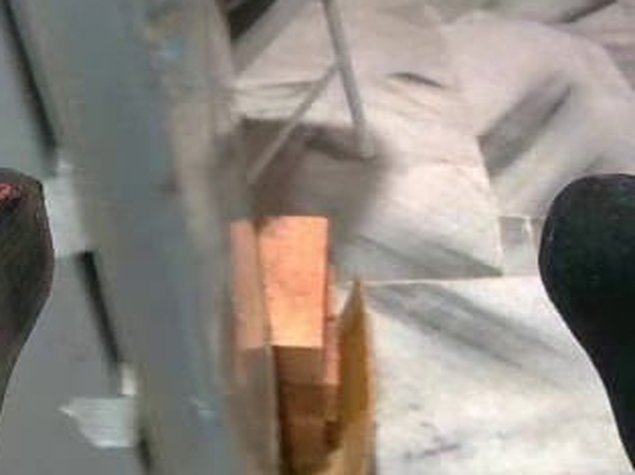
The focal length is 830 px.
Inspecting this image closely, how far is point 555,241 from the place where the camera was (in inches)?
4.17

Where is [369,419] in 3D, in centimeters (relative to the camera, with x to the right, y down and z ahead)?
(5.5, 19.9, 92.8)

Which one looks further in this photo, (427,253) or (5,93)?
(427,253)

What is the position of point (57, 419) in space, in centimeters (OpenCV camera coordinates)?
(-11.7, 8.2, 37.1)

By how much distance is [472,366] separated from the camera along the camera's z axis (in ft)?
3.470

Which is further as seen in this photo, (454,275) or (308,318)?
(454,275)

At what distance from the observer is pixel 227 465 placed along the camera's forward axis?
41.1 cm

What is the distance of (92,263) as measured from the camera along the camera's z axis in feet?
1.024

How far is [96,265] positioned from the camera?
0.313 meters

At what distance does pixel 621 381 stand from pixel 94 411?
1.026 ft

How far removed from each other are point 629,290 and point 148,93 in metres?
0.207

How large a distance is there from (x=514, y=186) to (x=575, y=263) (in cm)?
124.6

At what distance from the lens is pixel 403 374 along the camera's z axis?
104.5 centimetres

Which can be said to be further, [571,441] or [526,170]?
[526,170]

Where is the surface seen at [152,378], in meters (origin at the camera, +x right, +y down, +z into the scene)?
(-0.071, 0.061, 0.357)

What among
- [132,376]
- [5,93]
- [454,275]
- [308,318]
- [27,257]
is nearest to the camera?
[27,257]

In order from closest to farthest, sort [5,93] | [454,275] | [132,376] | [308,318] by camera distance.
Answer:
[5,93], [132,376], [308,318], [454,275]

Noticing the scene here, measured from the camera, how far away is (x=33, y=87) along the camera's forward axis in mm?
260

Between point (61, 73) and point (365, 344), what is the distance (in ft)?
2.591

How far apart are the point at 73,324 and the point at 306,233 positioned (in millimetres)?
633

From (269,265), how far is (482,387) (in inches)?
12.42

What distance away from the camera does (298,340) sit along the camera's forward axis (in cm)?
84.7

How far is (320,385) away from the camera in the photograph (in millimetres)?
876
